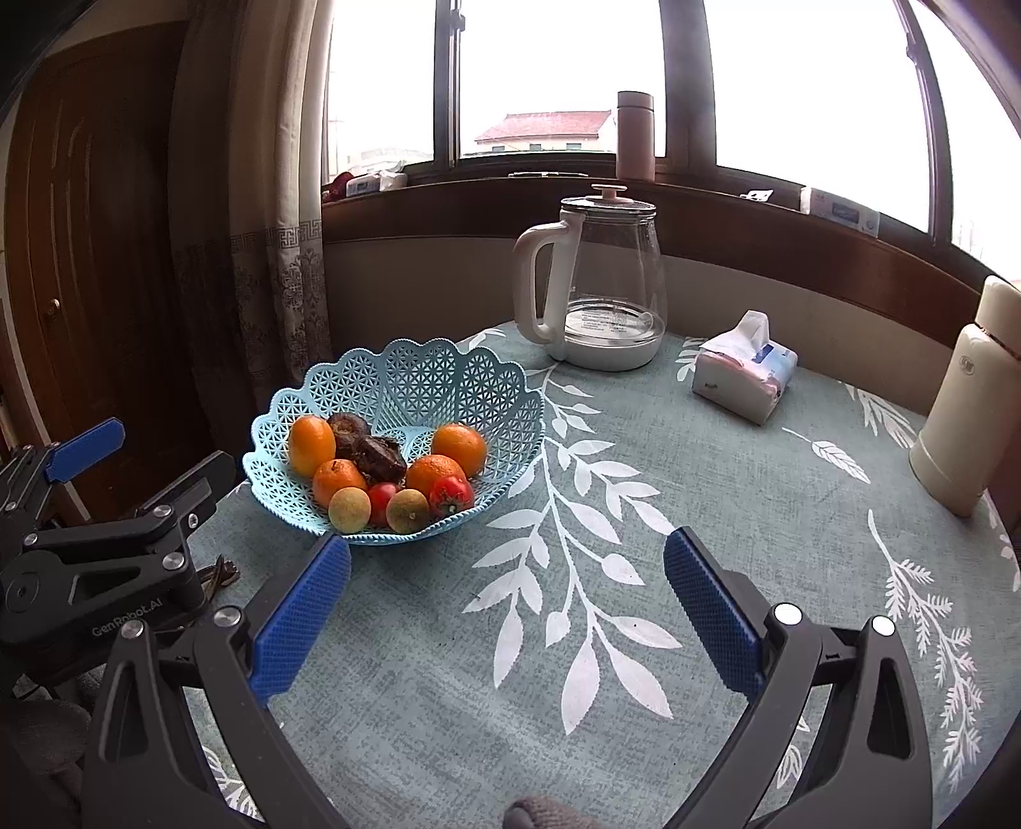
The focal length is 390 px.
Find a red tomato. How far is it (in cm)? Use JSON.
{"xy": [452, 496], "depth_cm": 21.3}
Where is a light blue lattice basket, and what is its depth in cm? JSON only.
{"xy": [409, 389], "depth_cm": 34.7}
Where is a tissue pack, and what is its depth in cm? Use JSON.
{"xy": [742, 370], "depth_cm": 33.6}
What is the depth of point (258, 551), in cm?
21.3
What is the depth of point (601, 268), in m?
0.397
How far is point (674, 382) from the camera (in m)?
0.408
